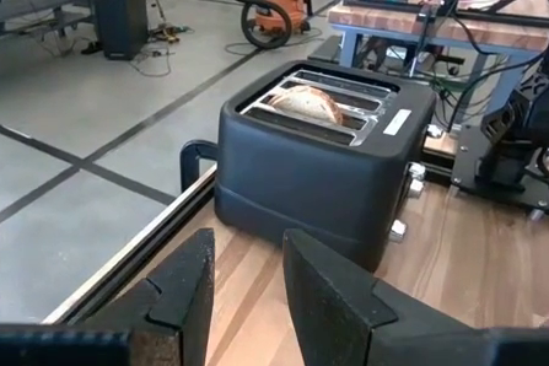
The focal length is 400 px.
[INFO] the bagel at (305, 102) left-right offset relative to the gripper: right 9.5 centimeters
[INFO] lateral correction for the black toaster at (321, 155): right 9.6 centimeters
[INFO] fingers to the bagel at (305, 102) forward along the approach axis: 39.1 centimeters
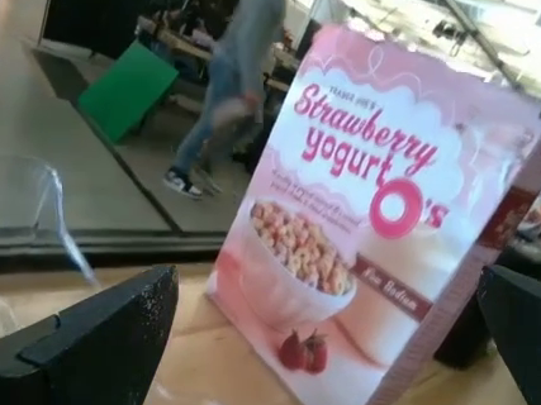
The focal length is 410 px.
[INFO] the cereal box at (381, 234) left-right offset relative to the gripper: right 5.4 centimeters
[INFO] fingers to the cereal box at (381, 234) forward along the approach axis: 19.3 centimeters
